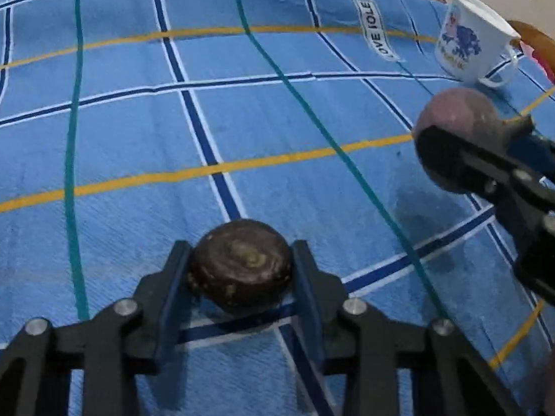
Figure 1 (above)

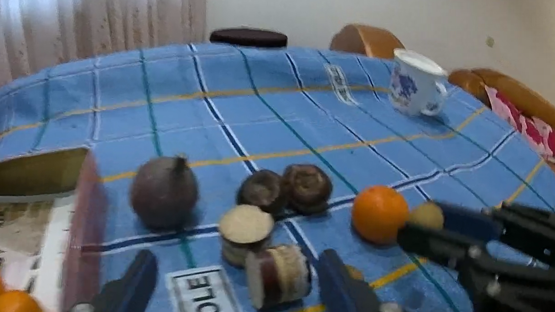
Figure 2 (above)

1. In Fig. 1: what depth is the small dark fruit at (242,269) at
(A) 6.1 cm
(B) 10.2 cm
(B)
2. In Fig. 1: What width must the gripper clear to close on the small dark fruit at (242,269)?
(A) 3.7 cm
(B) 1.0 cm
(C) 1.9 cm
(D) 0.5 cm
(A)
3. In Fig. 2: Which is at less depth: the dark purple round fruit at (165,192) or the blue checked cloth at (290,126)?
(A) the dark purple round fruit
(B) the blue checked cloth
(A)
